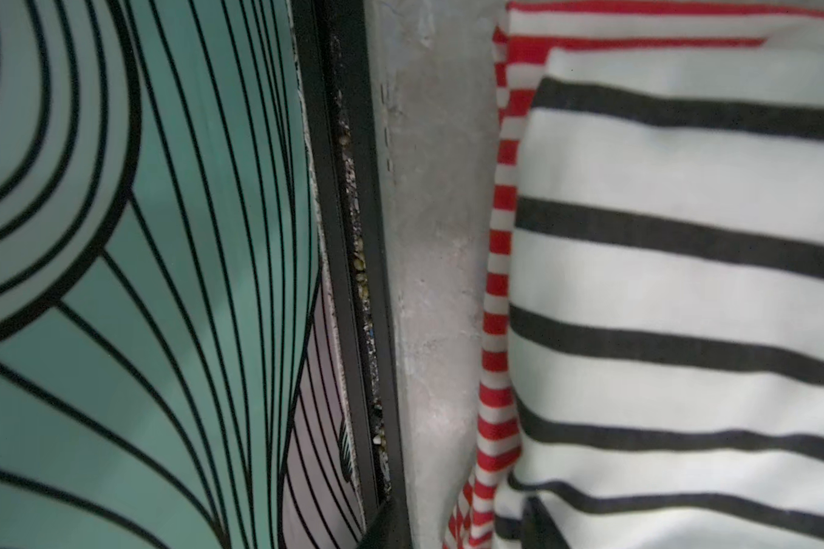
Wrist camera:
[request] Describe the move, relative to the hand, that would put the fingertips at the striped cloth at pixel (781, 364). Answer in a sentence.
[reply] The gripper-frame move from the fingertips to the striped cloth at pixel (781, 364) is 59 mm to the right, 42 mm up and 1 mm back.
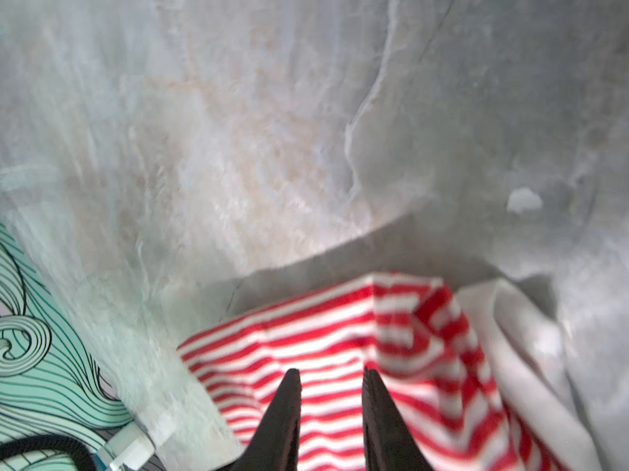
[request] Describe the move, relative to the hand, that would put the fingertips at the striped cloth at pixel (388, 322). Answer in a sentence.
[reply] The gripper-frame move from the fingertips to the striped cloth at pixel (388, 322) is 22 mm to the right, 21 mm up and 6 mm forward.
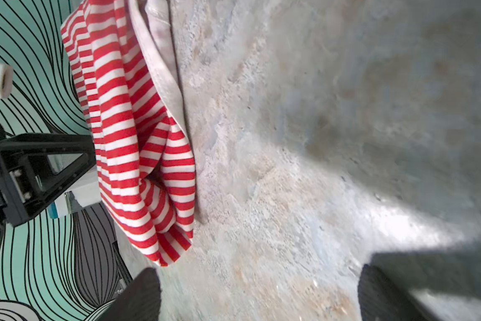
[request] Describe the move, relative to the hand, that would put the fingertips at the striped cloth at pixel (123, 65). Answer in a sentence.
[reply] The gripper-frame move from the fingertips to the striped cloth at pixel (123, 65) is 77 mm to the left, 40 mm up and 103 mm forward.
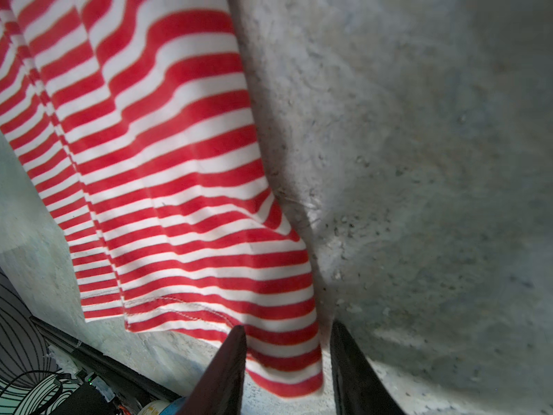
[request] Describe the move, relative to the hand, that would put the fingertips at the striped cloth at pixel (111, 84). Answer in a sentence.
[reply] The gripper-frame move from the fingertips to the striped cloth at pixel (111, 84) is 59 mm to the left, 86 mm up and 28 mm forward.
